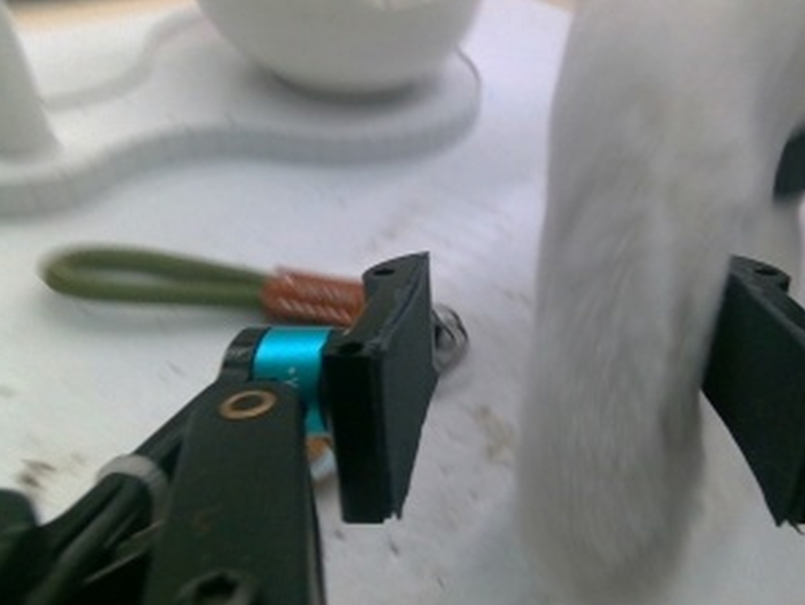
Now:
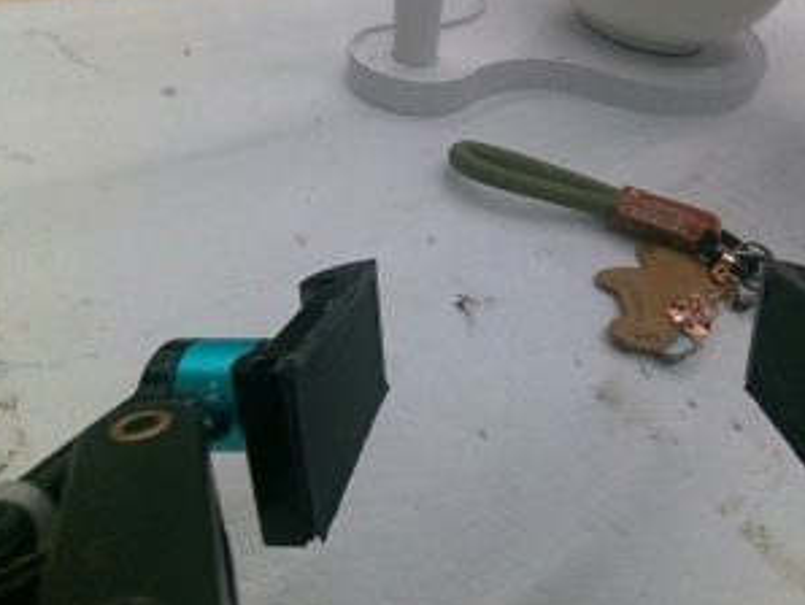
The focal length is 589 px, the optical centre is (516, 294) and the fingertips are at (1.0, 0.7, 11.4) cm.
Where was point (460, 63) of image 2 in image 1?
[89, 149]
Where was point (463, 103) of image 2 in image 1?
[94, 191]
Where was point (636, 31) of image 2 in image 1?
[330, 79]
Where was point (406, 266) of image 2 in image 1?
out of view
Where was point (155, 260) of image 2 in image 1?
out of view
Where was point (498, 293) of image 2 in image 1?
[91, 445]
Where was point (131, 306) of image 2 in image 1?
out of view
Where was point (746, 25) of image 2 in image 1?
[452, 50]
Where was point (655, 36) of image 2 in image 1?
[352, 81]
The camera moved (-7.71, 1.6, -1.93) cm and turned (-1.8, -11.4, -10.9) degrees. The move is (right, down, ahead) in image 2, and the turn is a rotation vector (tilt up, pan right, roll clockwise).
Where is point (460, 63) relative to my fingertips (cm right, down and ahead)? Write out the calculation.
Same point in image 1: (89, 149)
Lens distortion: small
Without the rotation = (89, 149) rotated by (1.8, 11.4, 10.9) degrees = (275, 85)
Shift in x = 275 - 460 = -185 px
Pixels from centre = 275 - 516 = -241 px
Depth = (focal length * move right - pixels from centre * move ahead) / shift = (589 * (-7.71) - (-241) * (-1.93)) / (-185) = (-4541.19 - 465.13) / (-185) = -5006.32 / (-185) = 27.1 cm
Right of the camera = (x - centre x) * depth / focal length = (460 - 516) * 27.1 / 589 = -2.6 cm
Down from the camera = (y - centre y) * depth / focal length = (63 - 294) * 27.1 / 589 = -10.6 cm
Offset = (right, down, depth) - fingertips = (-2.6, -10.6, 27.1) - (1.0, 0.7, 11.4) = (-3.6, -11.3, 15.7) cm
Between the fingers? no
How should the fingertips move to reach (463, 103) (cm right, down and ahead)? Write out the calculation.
Same point in image 1: (94, 191)
Lens distortion: small
Without the rotation = (94, 191) rotated by (1.8, 11.4, 10.9) degrees = (273, 124)
Shift in x = 273 - 463 = -190 px
Pixels from centre = 273 - 516 = -243 px
Depth = (focal length * move right - pixels from centre * move ahead) / shift = (589 * (-7.71) - (-243) * (-1.93)) / (-190) = (-4541.19 - 468.99) / (-190) = -5010.18 / (-190) = 26.4 cm
Right of the camera = (x - centre x) * depth / focal length = (463 - 516) * 26.4 / 589 = -2.4 cm
Down from the camera = (y - centre y) * depth / focal length = (103 - 294) * 26.4 / 589 = -8.6 cm
Offset = (right, down, depth) - fingertips = (-2.4, -8.6, 26.4) - (1.0, 0.7, 11.4) = (-3.4, -9.3, 15.0) cm
Between the fingers? no
